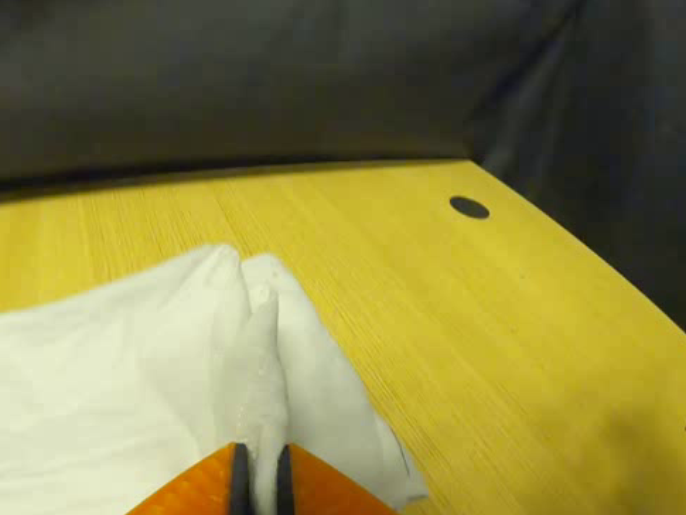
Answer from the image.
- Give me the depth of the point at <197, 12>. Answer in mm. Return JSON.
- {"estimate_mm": 306}
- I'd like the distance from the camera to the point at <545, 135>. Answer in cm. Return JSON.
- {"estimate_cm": 67.4}
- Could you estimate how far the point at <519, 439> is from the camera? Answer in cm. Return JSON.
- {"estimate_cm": 26.5}
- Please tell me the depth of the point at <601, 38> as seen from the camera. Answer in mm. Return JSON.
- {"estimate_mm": 562}
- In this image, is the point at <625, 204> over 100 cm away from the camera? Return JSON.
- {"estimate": false}
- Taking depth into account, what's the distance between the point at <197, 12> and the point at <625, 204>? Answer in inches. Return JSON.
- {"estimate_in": 26.4}
